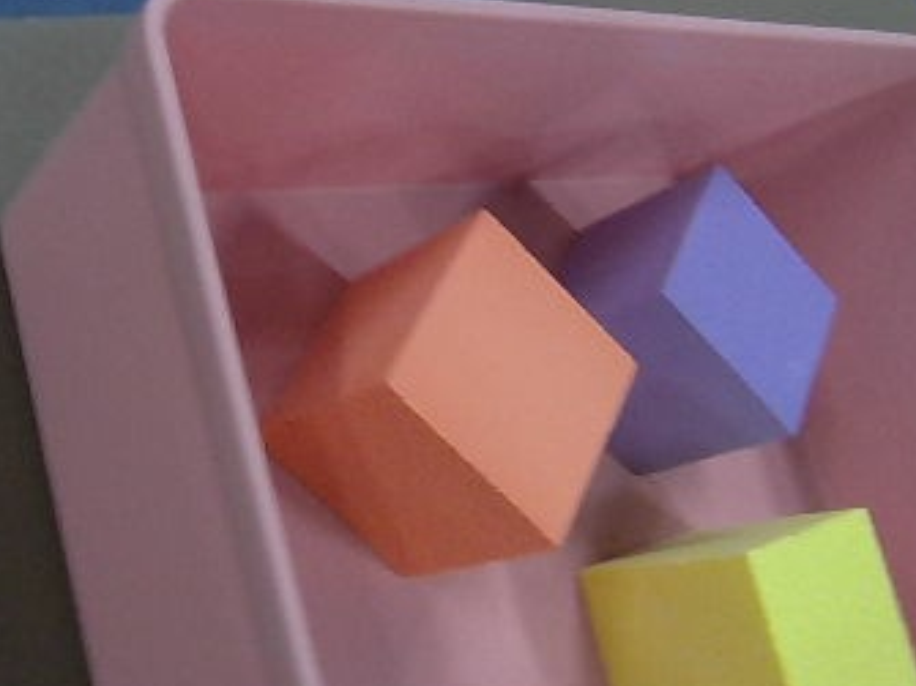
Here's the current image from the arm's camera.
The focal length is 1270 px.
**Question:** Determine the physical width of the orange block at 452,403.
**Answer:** 8.7 centimeters

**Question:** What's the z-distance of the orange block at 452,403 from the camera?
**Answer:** 30.2 centimeters

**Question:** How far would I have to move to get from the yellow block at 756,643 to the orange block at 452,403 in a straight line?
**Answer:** 11.9 centimeters

